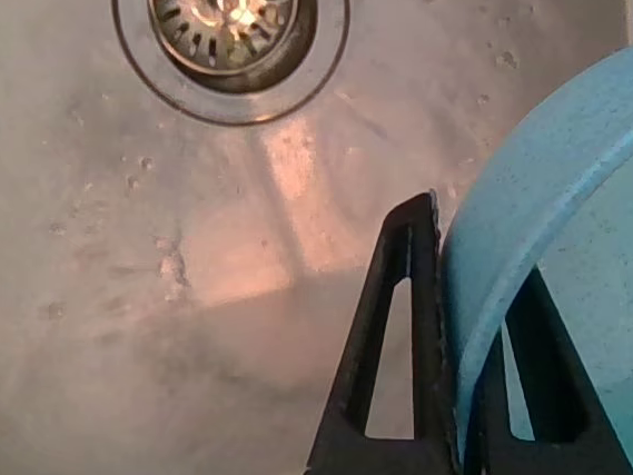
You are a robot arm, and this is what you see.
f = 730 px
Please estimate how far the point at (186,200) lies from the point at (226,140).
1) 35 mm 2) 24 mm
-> 1
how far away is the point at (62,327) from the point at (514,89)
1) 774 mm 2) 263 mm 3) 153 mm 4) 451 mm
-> 2
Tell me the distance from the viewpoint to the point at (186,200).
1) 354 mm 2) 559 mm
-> 1
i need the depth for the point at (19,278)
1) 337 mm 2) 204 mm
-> 1
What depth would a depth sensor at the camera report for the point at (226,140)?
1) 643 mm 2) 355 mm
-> 2
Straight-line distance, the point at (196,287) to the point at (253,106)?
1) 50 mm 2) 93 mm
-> 2
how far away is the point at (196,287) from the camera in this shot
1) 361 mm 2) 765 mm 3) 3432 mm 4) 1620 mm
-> 1
